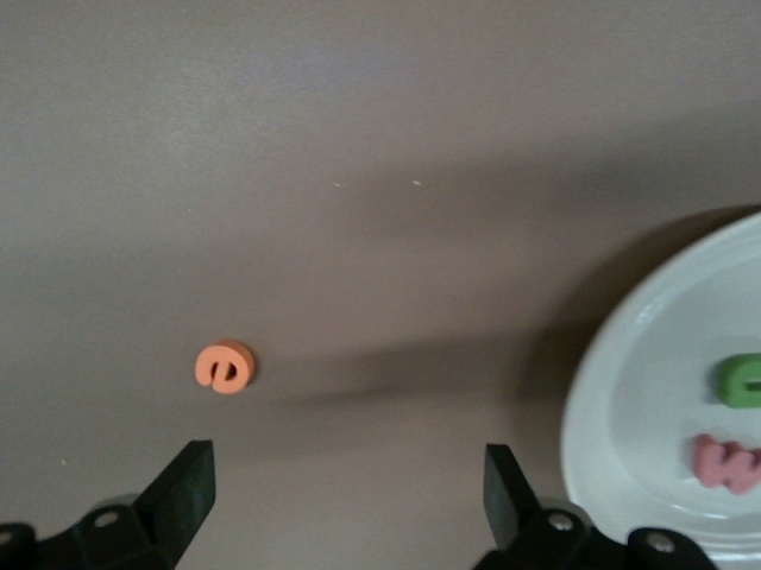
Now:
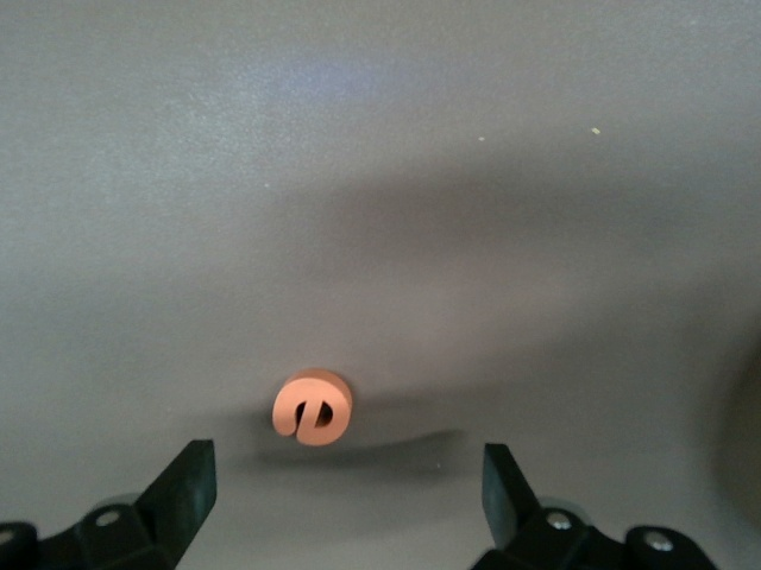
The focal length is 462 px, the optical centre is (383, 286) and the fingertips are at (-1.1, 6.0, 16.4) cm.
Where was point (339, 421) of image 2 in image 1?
[241, 377]
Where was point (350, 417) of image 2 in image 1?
[249, 374]
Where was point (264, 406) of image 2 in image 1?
[189, 362]
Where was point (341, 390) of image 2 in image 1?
[243, 355]
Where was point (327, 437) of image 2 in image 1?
[233, 388]
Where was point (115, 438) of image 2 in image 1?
[81, 384]
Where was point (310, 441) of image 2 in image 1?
[222, 389]
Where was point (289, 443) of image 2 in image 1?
[207, 390]
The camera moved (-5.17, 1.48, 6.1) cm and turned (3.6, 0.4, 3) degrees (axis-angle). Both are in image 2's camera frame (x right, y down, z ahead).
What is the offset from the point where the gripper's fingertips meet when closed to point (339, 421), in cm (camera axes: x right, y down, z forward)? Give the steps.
In image 1: (241, 377)
Lens distortion: small
Corrected for the turn = (241, 377) rotated by (-3.6, -0.4, -3) degrees = (241, 415)
Shift in x = 241 - 339 = -98 px
Pixels from centre = 241 - 383 = -142 px
Depth = (focal length × move right - pixels from centre × move ahead) / shift = (462 × (-5.17) - (-142) × 6.1) / (-98) = (-2388.54 - (-866.2)) / (-98) = -1522.34 / (-98) = 15.5 cm
Right of the camera = (x - centre x) × depth / focal length = (339 - 383) × 15.5 / 462 = -1.5 cm
Down from the camera = (y - centre y) × depth / focal length = (421 - 286) × 15.5 / 462 = 4.5 cm
From the fingertips = (right, down, depth) - fingertips = (-1.5, 4.5, 15.5) - (-1.1, 6.0, 16.4) = (-0.4, -1.5, -0.9) cm
Would the fingertips close on that exact spot? maybe
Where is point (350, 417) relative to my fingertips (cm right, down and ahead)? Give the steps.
In image 1: (249, 374)
Lens distortion: small
Corrected for the turn = (249, 374) rotated by (-3.6, -0.4, -3) degrees = (249, 412)
Shift in x = 249 - 350 = -101 px
Pixels from centre = 249 - 383 = -134 px
Depth = (focal length × move right - pixels from centre × move ahead) / shift = (462 × (-5.17) - (-134) × 6.1) / (-101) = (-2388.54 - (-817.4)) / (-101) = -1571.14 / (-101) = 15.6 cm
Right of the camera = (x - centre x) × depth / focal length = (350 - 383) × 15.6 / 462 = -1.1 cm
Down from the camera = (y - centre y) × depth / focal length = (417 - 286) × 15.6 / 462 = 4.4 cm
From the fingertips = (right, down, depth) - fingertips = (-1.1, 4.4, 15.6) - (-1.1, 6.0, 16.4) = (0.0, -1.6, -0.8) cm
Would the fingertips close on that exact spot? maybe
